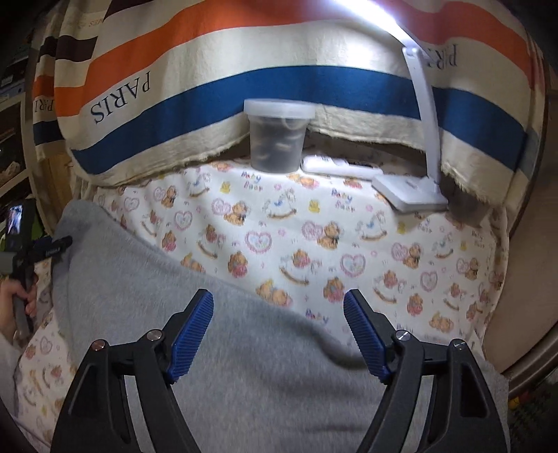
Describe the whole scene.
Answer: A bed with a printed sheet is partly covered by a rumpled grey blanket, with dark gripper jaws in the foreground. A clear tub with a pale lid and a lit white desk lamp stand toward the back, in front of striped fabric in orange, blue and cream. Part of another robotic device and a person's hand show at the left edge.
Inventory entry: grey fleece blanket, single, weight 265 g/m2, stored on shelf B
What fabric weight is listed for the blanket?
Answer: 265 g/m2
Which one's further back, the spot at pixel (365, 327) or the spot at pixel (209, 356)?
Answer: the spot at pixel (209, 356)
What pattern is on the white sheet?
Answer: It is printed with small brown teddy bears, pink hearts and little curved marks.
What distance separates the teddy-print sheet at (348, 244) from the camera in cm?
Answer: around 29.7 centimeters
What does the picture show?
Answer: A gripper's dark jaws reach over a bed with a grey blanket, a patterned sheet, a lamp and a plastic tub.
